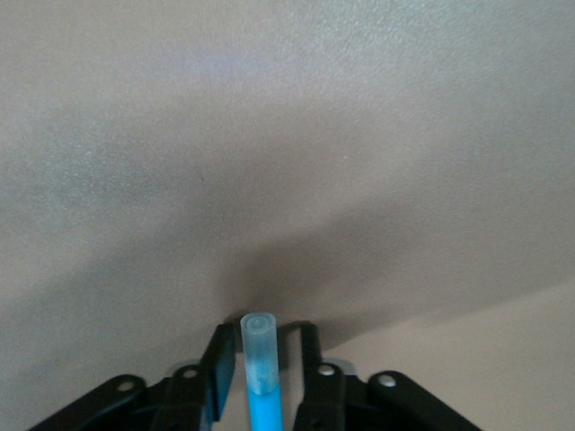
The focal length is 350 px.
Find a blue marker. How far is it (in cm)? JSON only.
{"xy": [258, 325], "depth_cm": 14.9}
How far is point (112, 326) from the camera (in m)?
0.161
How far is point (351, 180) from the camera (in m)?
0.138
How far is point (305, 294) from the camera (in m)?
0.156
